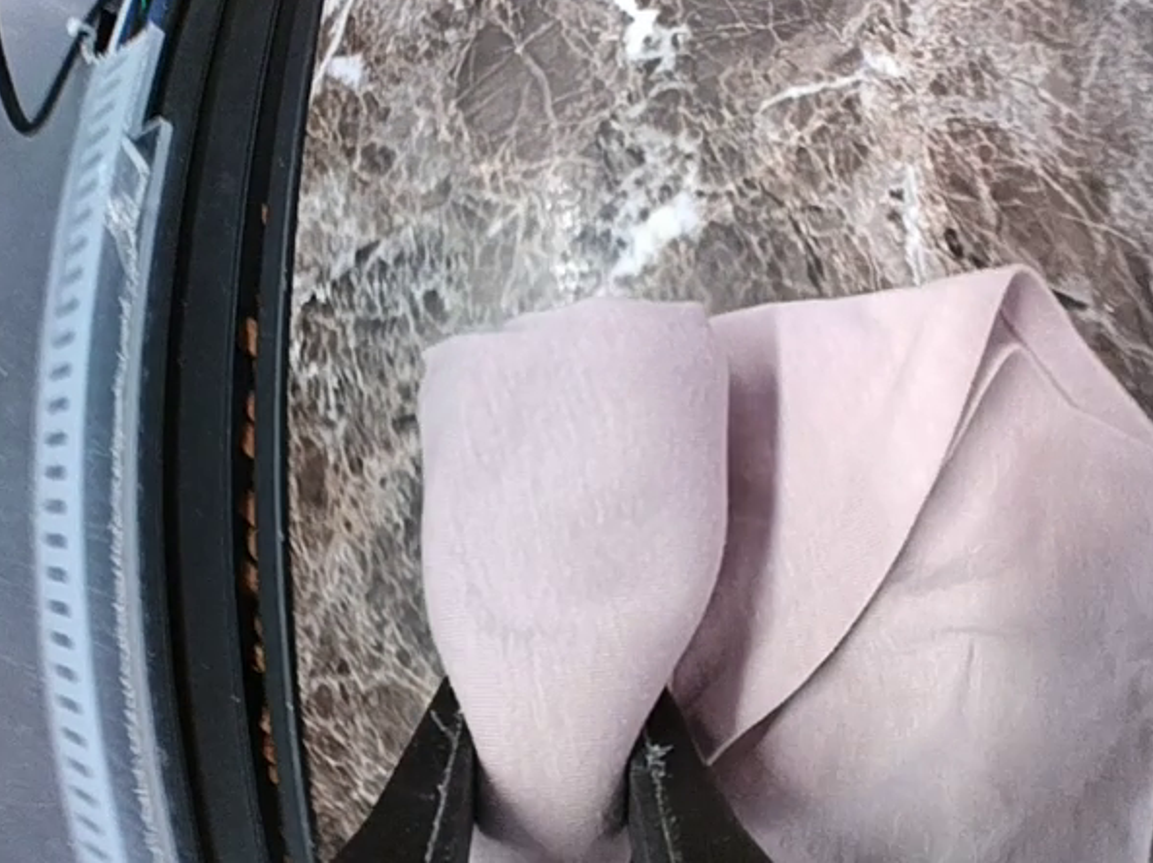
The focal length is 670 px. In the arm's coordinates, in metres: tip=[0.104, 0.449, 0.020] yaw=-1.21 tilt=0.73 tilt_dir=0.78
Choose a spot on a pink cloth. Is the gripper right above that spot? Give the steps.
Pink cloth: pixel (878, 524)
Going straight down, the gripper lands at: (549, 734)
Gap right in the picture ≈ 0.049 m
Gap up in the picture ≈ 0.032 m
Picture right, in the arm's axes = (cos(yaw), sin(yaw)) = (cos(-1.21), sin(-1.21)) = (0.353, -0.936)
Picture up, in the arm's axes = (-sin(yaw), cos(yaw)) = (0.936, 0.353)
Move = gap right × picture right + gap up × picture up = 0.049 × (0.353, -0.936) + 0.032 × (0.936, 0.353) = (0.047, -0.035) m
New position = tip + move = (0.104, 0.449) + (0.047, -0.035) = (0.151, 0.414) m
Distance to move = √(0.047² + (-0.035)²) = 0.059 m
Lined up (within 0.02 m)? 0.059 ≥ 0.02, so no
